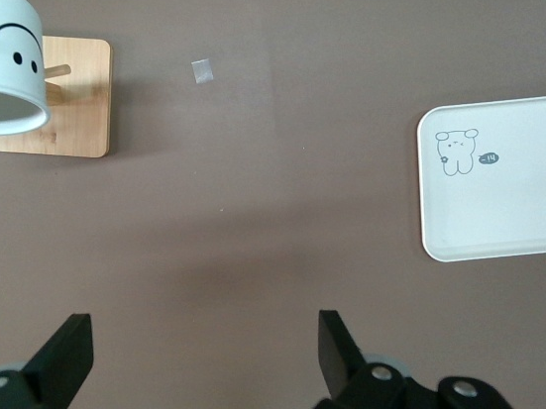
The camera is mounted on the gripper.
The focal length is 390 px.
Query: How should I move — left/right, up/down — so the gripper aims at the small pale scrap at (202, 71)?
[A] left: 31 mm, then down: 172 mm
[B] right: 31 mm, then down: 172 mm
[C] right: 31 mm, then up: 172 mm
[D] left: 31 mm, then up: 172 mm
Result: D
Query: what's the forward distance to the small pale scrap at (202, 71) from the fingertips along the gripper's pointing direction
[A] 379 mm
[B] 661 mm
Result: A
